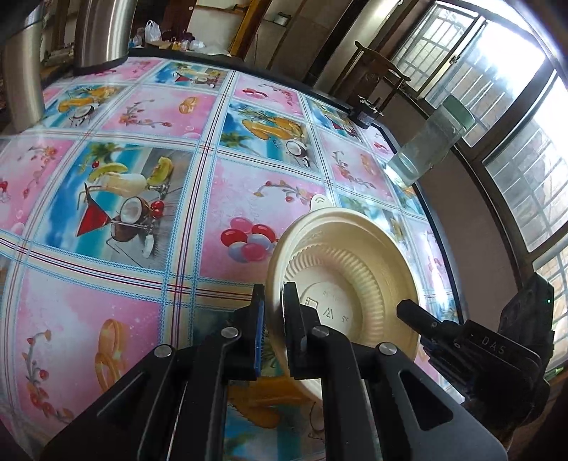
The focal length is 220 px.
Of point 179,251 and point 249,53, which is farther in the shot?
point 249,53

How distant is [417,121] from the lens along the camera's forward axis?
100.4 centimetres

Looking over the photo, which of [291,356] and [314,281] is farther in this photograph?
[314,281]

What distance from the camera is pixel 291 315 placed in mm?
89

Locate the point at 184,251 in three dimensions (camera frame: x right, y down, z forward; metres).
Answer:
(-0.062, 0.013, 0.144)

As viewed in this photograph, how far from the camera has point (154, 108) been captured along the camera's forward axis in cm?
20.9

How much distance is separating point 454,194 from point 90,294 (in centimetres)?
127.3

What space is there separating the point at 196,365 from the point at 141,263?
9.9 centimetres

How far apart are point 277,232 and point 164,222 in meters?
0.092

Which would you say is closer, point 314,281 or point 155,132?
point 314,281

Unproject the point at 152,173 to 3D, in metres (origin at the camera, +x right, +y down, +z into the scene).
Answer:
(-0.104, -0.051, 0.164)

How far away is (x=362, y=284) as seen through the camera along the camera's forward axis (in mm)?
176

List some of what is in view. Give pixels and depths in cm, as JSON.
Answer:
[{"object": "table", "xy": [106, 283], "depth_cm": 11.0}, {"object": "cream bowl", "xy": [350, 279], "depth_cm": 17.8}, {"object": "bottle", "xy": [426, 141], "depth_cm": 29.2}]

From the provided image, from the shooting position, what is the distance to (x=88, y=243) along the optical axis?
0.115m

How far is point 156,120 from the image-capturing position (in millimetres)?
200

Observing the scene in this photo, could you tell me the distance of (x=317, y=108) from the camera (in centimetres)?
38.3

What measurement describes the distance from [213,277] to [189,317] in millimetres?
33

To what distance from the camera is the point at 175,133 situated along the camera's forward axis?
0.652 feet
